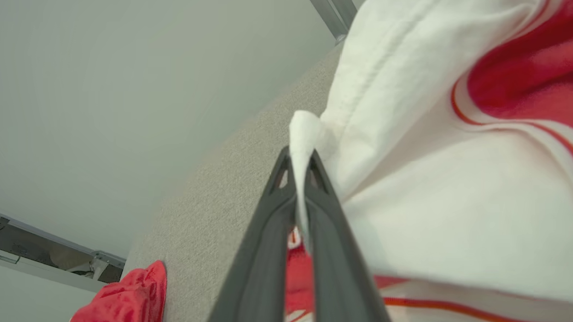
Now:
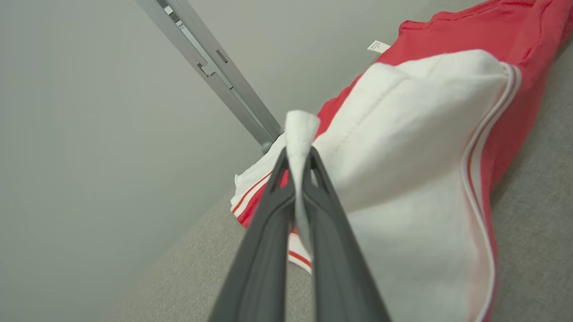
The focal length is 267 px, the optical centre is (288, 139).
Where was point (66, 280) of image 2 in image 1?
[153, 152]
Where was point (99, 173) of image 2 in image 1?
[172, 56]
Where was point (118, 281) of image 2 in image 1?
[195, 159]
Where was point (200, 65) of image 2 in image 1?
out of view
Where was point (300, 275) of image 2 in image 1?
[380, 165]
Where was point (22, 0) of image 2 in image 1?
out of view
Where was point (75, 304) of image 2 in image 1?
[162, 173]
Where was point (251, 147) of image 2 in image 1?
[324, 39]
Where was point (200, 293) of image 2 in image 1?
[264, 171]
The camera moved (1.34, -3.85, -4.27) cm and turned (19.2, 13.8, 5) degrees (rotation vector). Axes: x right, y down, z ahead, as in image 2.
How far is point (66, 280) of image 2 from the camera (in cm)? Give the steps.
Same point in image 1: (153, 152)
Lens distortion: too large to triangulate
Estimated depth ≈ 59.4 cm
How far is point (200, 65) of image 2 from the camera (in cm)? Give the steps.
Same point in image 1: out of view, so can't triangulate
Estimated depth ≈ 62.7 cm
